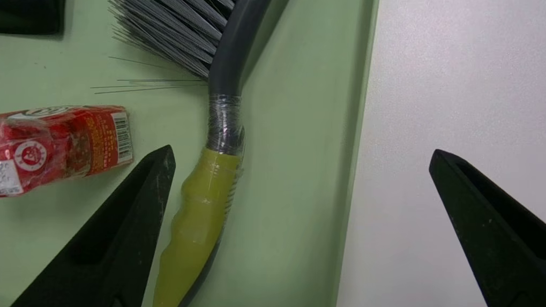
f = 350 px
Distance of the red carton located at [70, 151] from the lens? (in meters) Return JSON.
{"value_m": 0.152}
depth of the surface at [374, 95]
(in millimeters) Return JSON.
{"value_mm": 204}
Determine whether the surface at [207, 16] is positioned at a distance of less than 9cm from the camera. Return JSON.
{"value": false}
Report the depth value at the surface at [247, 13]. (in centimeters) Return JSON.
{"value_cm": 16.7}
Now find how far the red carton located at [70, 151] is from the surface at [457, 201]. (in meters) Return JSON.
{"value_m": 0.154}
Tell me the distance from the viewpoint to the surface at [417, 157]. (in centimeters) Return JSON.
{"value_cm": 20.2}
